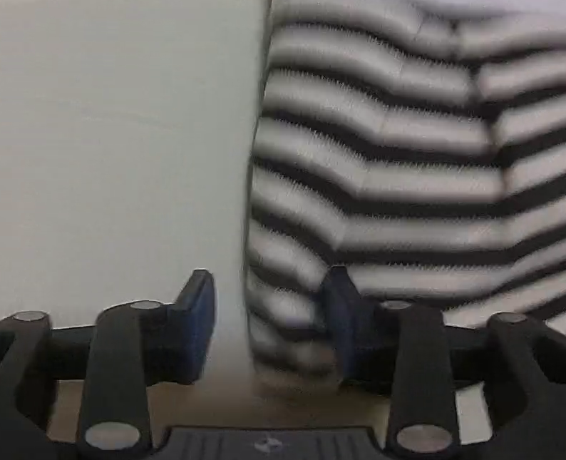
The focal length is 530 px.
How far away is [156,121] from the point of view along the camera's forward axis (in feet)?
0.702

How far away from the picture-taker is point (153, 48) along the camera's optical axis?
22.1cm

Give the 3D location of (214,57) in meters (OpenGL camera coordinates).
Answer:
(-0.031, 0.078, -0.229)

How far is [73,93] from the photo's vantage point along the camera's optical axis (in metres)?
0.205

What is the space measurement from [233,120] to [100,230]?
2.93 inches

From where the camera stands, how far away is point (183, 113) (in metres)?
0.218

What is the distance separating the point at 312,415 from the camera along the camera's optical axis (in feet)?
0.614

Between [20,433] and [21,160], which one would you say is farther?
[21,160]

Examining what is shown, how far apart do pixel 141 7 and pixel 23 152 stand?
3.50 inches

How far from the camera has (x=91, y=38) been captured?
0.699 ft

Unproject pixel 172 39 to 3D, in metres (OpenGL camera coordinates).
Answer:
(-0.051, 0.086, -0.225)

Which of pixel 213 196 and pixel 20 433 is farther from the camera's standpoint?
pixel 213 196

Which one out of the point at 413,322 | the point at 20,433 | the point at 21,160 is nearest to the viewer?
the point at 20,433

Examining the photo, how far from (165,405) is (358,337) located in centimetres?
10.2

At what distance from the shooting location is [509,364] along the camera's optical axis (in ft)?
0.266

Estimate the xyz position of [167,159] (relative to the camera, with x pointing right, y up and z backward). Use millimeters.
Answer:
(-47, 28, -211)

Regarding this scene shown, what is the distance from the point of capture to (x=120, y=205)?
201 mm

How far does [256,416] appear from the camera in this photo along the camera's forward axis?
0.186m

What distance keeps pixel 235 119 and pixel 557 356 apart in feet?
0.564

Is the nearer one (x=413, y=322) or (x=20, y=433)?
(x=20, y=433)

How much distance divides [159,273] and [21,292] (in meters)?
0.054

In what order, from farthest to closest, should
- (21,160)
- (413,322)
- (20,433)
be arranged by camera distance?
(21,160)
(413,322)
(20,433)
